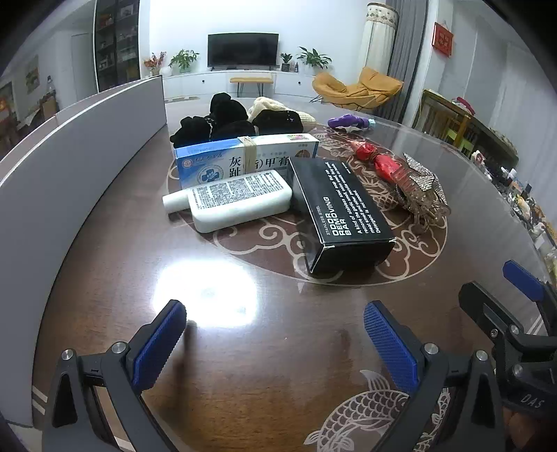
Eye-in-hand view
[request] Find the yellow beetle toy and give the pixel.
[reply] I can't see the yellow beetle toy here.
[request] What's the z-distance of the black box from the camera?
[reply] ~0.138 m
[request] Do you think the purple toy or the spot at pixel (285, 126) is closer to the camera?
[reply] The spot at pixel (285, 126)
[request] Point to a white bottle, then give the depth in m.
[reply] (232, 202), 0.169 m
